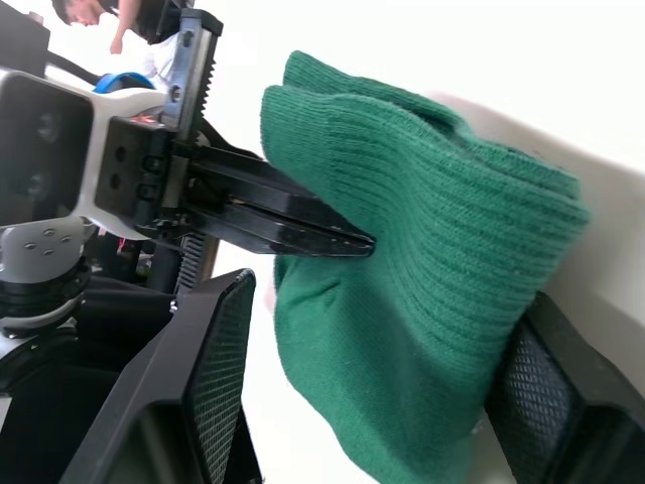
The surface at (200, 452) and the surface at (48, 191) differ in depth, and the closer of them is the surface at (200, 452).
The range from the camera to the surface at (422, 255) is 7.6 centimetres.
In this image, the depth of the surface at (329, 120) is roughly 9.5 centimetres.
Of the surface at (297, 193) and the surface at (616, 286), the one with the larger depth is the surface at (297, 193).
The surface at (511, 466) lies at roughly 7.0 centimetres from the camera.
